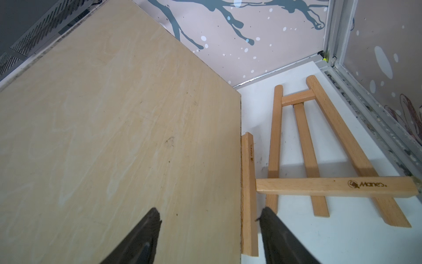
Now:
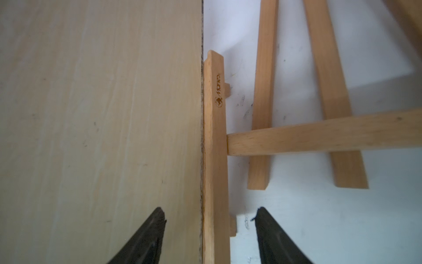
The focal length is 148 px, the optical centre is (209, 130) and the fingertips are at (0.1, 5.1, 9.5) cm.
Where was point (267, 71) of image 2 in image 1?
[276, 146]
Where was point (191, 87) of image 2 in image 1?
[235, 149]
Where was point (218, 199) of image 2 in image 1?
[252, 213]
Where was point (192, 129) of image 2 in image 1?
[236, 172]
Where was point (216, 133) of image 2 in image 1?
[250, 177]
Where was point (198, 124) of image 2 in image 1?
[239, 170]
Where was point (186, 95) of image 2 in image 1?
[234, 153]
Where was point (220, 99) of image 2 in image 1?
[252, 158]
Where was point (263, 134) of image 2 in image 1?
[276, 181]
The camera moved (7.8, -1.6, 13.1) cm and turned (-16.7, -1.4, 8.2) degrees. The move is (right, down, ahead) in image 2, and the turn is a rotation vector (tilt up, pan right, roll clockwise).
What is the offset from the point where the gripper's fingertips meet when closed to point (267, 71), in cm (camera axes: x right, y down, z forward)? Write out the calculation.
Same point in image 1: (276, 146)
Lens distortion: small, but non-square pixels can throw off triangulation
Depth ≈ 16.0 cm
Right of the camera ≈ 6.3 cm
Down from the camera ≈ -5.9 cm
Offset = (right, down, depth) − fingertips = (6.3, -5.9, 16.0) − (0.1, 5.1, 9.5) = (6.2, -11.0, 6.5) cm
Would the fingertips close on that exact spot? no
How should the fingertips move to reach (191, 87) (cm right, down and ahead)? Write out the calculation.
Same point in image 1: (235, 149)
Lens distortion: small
With the camera's turn undone = (235, 149) rotated by (16.7, 1.4, -8.2) degrees = (238, 101)
Shift in x = 238 − 191 = 47 px
Pixels from centre = 238 − 209 = 29 px
Depth = (focal length × move right − pixels from centre × move ahead) ÷ shift = (148 × 7.8 − 29 × 13.1) ÷ 47 = (1154.4 − 379.9) ÷ 47 = 774.5 ÷ 47 = 16.5 cm
Right of the camera ≈ -2.0 cm
Down from the camera ≈ -4.5 cm
Offset = (right, down, depth) − fingertips = (-2.0, -4.5, 16.5) − (0.1, 5.1, 9.5) = (-2.1, -9.6, 7.0) cm
Would the fingertips close on that exact spot? no
